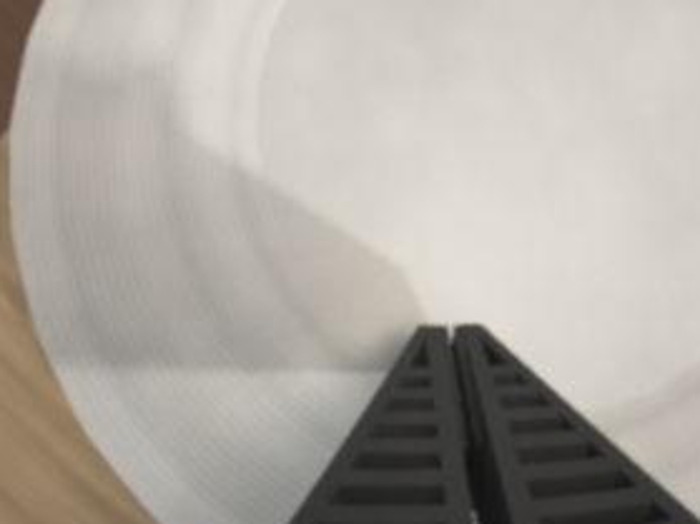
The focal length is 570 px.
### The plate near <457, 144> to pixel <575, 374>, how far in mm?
56 mm

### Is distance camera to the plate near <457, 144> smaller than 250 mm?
Yes

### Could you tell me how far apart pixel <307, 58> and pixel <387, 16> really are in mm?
22 mm

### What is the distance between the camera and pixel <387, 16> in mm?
122 mm

